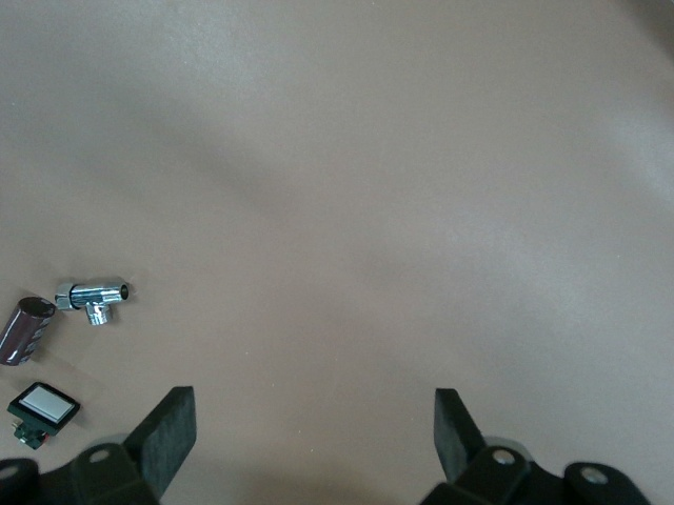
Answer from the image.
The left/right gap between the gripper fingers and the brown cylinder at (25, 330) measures 0.28m left.
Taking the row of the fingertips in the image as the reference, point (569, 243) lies above it.
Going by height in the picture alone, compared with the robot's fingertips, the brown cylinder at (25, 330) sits higher.
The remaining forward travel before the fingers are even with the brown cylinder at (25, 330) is 0.20m.
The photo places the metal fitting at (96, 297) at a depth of 0.37m.
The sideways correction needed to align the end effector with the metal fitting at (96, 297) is 0.21m left.
